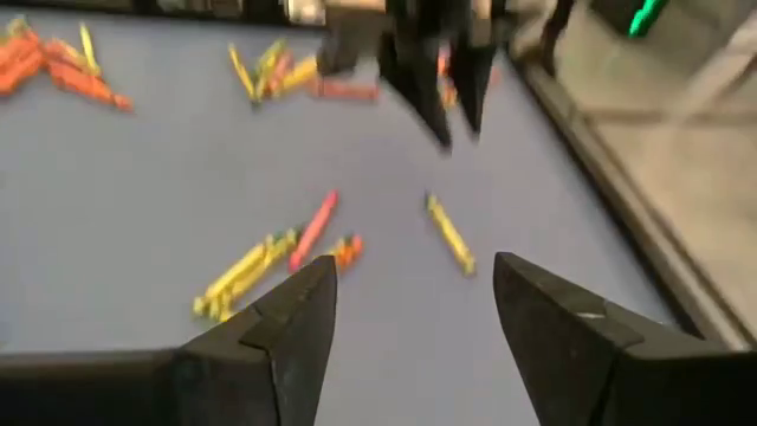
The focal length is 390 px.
If the gripper moves 40cm in the direction it points, is it still short of the red crayon at pixel (x=316, y=226), or not? -> no
Fingertips to the yellow crayon at pixel (x=464, y=258), what's the distance, in centimeters? Roughly is fine. -> around 24cm
Should the TCP slide left or right to align with the red crayon at pixel (x=316, y=226)? -> left
